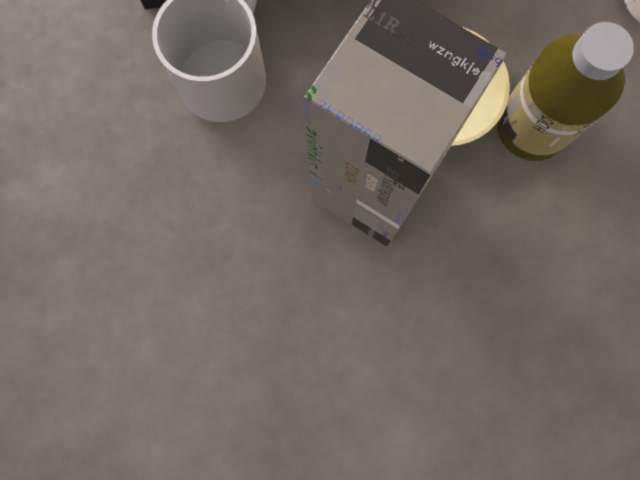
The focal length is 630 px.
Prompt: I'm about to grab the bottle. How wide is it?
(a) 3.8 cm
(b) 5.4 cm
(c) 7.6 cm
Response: (b)

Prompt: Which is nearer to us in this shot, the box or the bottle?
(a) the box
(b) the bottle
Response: (a)

